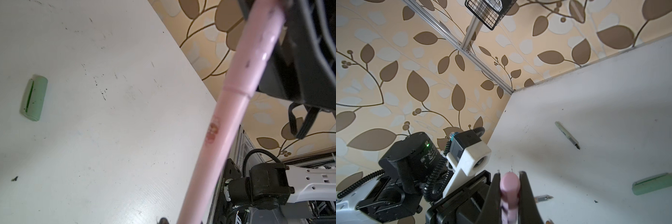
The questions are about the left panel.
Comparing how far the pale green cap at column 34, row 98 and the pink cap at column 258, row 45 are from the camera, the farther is the pale green cap.
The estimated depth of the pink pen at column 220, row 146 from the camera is 6 cm.
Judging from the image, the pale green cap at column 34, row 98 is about 6 cm long.
